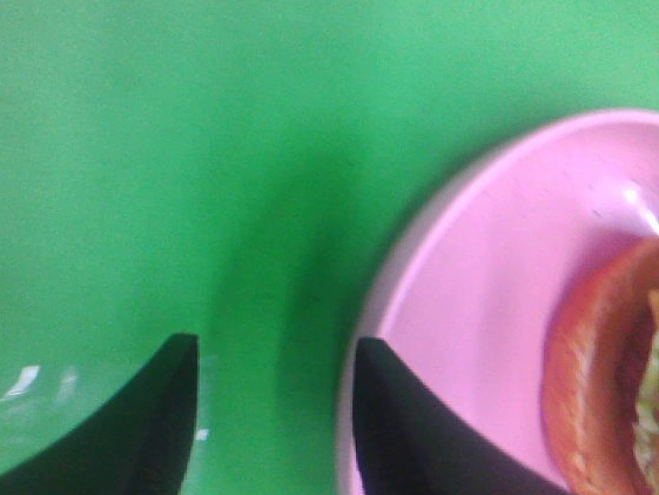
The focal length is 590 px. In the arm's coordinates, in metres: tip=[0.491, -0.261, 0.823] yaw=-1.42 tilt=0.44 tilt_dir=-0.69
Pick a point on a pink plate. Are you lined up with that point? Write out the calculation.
Pink plate: at (471, 282)
Going straight down, the gripper lands at: (210, 310)
Gap right in the image ≈ 0.088 m
Gap up in the image ≈ 0.007 m
Image right, in the arm's axes = (cos(yaw), sin(yaw)) = (cos(-1.42), sin(-1.42)) = (0.150, -0.989)
Image up, in the arm's axes = (-sin(yaw), cos(yaw)) = (0.989, 0.150)
Move = gap right × image right + gap up × image up = 0.088 × (0.150, -0.989) + 0.007 × (0.989, 0.150) = (0.020, -0.086) m
New position = tip + move = (0.491, -0.261) + (0.020, -0.086) = (0.511, -0.347) m
Distance to move = √(0.020² + (-0.086)²) = 0.088 m
Lined up (within 0.02 m)? 0.088 ≥ 0.02, so no
